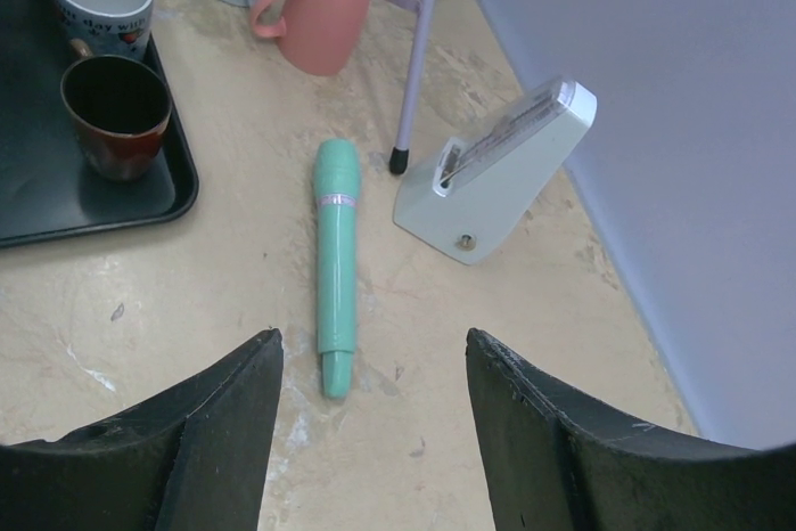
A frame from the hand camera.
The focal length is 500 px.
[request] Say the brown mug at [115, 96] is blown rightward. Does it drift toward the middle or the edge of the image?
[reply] the middle
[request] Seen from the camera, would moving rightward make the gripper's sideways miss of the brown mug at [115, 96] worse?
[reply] yes
